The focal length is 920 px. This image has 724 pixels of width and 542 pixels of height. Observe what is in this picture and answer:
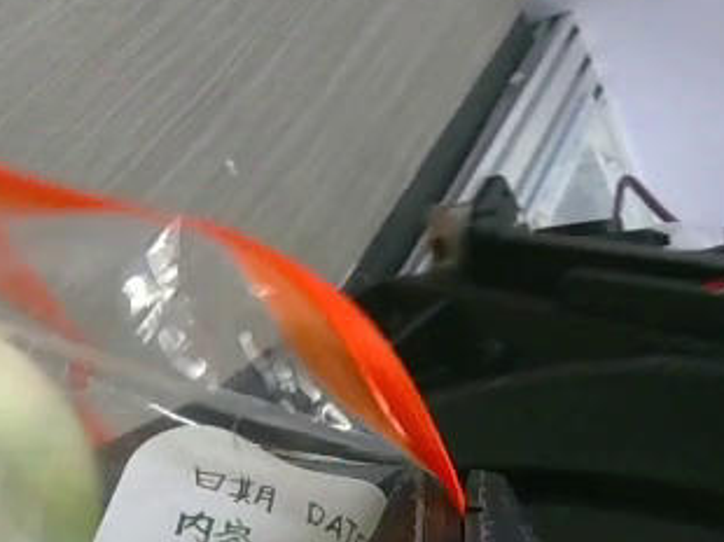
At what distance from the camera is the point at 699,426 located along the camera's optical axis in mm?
149

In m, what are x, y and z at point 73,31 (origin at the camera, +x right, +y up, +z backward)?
(-0.119, 0.099, -0.412)

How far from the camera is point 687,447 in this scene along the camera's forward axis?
0.151 meters

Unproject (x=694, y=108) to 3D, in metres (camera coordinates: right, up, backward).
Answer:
(0.290, 0.142, -0.786)

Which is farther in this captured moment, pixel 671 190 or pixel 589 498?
pixel 671 190

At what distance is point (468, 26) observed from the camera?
66.2 cm

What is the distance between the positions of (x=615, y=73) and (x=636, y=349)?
0.689 metres

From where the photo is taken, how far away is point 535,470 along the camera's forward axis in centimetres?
16.6

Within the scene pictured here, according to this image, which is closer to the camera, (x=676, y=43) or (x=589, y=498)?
(x=589, y=498)

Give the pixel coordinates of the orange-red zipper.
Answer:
(325, 346)

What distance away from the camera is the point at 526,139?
70.6 centimetres

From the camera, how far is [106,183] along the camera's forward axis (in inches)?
16.32

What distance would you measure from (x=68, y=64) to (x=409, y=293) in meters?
0.262

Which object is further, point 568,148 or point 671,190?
point 671,190

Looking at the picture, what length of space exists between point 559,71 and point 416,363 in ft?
2.027

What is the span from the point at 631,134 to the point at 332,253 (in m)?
0.421

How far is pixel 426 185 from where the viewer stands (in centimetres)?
60.2

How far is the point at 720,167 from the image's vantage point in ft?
2.679
